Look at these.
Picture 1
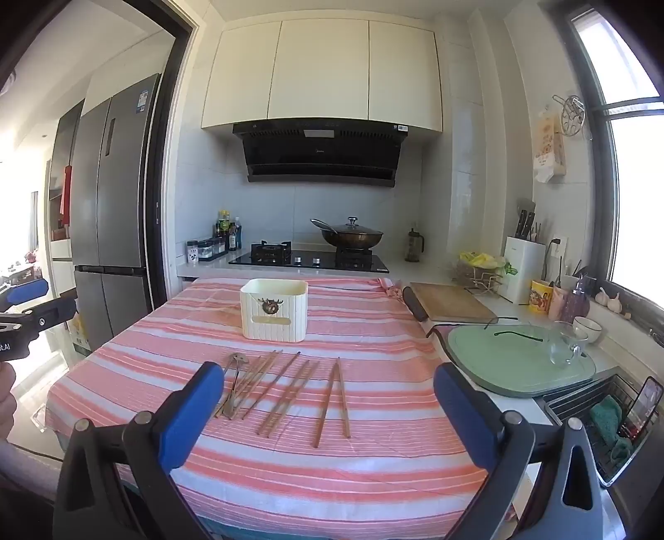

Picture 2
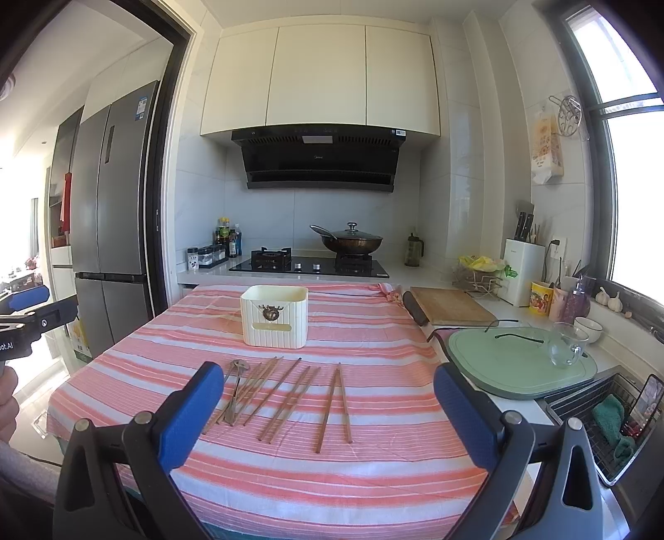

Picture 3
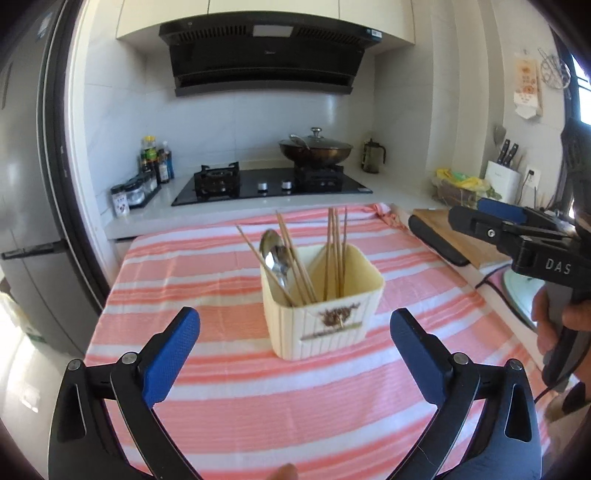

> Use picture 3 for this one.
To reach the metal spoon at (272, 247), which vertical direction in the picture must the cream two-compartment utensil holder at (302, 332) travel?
Up
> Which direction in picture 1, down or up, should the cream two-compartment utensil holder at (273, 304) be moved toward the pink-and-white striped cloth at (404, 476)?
Down
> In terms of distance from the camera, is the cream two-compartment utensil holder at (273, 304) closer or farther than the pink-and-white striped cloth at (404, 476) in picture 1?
Farther
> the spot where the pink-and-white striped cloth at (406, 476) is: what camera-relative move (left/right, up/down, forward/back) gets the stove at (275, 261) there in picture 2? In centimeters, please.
Right 37.5 centimeters, down 38.7 centimeters, back 102.7 centimeters
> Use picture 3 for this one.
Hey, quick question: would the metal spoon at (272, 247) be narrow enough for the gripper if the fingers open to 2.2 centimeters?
No
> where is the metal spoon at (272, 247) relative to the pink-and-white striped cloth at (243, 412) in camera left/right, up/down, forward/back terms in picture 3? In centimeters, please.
Right 3.7 centimeters, up 22.2 centimeters, forward 8.9 centimeters
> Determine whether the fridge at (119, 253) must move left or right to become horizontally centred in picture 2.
Right
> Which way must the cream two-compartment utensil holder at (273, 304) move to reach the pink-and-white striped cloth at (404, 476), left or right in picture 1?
Right
